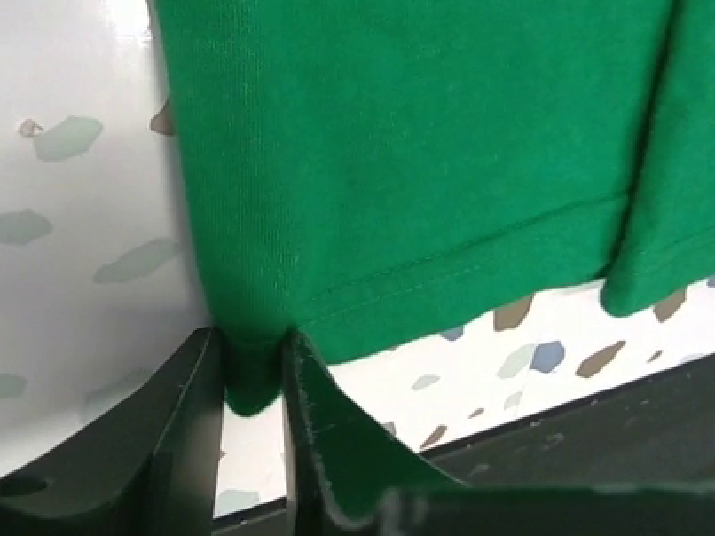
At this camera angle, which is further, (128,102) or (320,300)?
(320,300)

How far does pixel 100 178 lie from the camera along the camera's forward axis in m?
0.117

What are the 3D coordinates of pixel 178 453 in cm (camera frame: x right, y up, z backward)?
(-2.2, -2.3, -8.4)

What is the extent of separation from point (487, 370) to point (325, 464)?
0.132m

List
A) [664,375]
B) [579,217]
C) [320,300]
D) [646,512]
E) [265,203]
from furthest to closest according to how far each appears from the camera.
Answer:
1. [664,375]
2. [579,217]
3. [320,300]
4. [265,203]
5. [646,512]

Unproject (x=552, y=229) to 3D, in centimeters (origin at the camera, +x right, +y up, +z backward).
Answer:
(4.7, 1.0, -17.4)

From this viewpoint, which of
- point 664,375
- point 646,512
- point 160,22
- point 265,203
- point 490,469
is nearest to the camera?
point 646,512

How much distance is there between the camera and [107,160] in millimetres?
116

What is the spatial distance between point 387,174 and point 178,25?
5.4 cm

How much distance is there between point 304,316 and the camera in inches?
5.85

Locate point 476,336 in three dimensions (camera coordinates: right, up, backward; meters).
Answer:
(0.032, -0.018, -0.195)

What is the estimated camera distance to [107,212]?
121mm

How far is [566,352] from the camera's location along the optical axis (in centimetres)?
22.2

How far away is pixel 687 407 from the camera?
0.278 m

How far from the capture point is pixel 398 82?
13.2cm

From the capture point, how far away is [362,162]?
13.7 cm

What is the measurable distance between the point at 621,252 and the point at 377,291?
7.2 centimetres

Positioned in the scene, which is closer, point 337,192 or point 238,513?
point 337,192

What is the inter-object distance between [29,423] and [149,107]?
72 mm

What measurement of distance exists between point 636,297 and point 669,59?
0.211 ft

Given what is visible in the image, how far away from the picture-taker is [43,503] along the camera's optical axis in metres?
0.064

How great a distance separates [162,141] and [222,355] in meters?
0.045

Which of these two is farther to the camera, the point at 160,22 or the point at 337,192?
the point at 337,192
